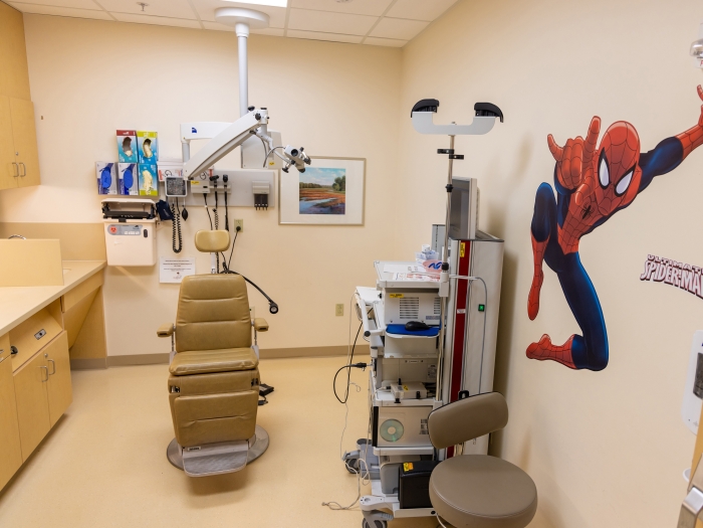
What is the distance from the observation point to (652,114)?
1449 mm

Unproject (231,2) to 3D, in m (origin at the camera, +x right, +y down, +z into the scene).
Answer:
(-0.77, -1.68, 2.97)

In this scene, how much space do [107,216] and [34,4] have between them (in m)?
1.50

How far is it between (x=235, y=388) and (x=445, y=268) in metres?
1.39

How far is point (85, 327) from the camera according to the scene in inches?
153

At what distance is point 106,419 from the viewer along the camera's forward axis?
319cm

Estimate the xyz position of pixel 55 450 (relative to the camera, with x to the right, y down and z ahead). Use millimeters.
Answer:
(-1806, 1135, 2822)

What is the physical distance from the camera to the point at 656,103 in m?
1.44

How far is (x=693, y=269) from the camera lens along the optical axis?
4.26ft

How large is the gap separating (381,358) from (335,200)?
2.03m

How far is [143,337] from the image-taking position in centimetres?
398

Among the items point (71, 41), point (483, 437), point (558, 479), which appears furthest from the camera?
point (71, 41)

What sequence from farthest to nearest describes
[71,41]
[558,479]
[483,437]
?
[71,41] > [483,437] > [558,479]

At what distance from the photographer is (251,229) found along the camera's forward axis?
3.99 m

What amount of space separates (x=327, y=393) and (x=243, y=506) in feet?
4.25

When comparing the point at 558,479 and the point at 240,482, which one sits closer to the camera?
the point at 558,479

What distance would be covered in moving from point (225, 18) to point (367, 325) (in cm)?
236

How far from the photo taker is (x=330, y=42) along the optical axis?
151 inches

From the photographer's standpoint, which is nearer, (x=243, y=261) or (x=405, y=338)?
(x=405, y=338)

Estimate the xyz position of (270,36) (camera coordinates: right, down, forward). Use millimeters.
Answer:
(-651, -1828, 3721)

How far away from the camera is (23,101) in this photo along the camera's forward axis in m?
3.33

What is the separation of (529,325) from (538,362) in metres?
0.17
